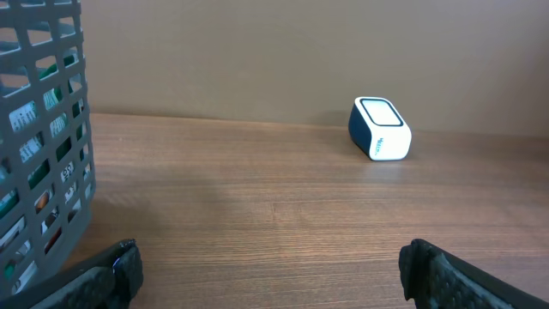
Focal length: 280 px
- the small white box scanner at pixel [380, 131] camera distance (centimetres): 51.3
- the small white box scanner at pixel [380, 131] width (real) (centimetres): 11.6
